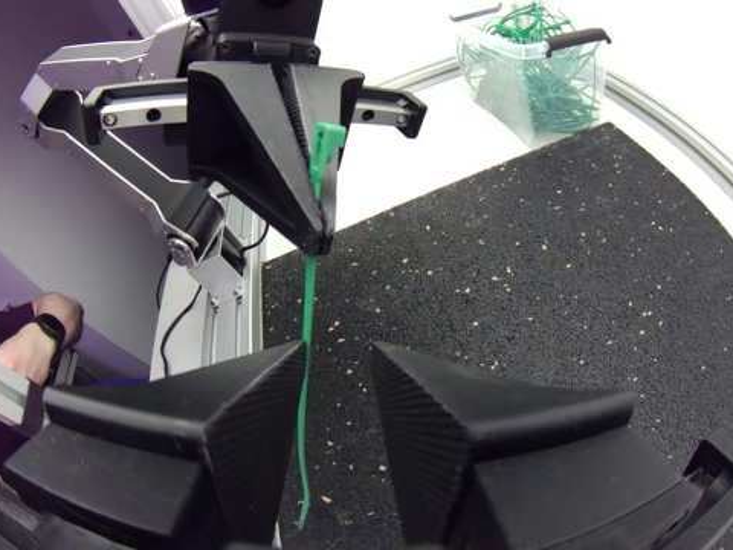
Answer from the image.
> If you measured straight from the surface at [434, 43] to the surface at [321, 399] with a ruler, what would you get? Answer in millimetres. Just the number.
729
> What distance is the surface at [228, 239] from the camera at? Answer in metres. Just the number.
0.447
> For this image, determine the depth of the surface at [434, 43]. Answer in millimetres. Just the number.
634
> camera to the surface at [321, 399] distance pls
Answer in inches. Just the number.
13.2
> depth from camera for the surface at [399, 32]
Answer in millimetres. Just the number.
605
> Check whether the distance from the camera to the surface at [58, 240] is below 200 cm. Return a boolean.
true
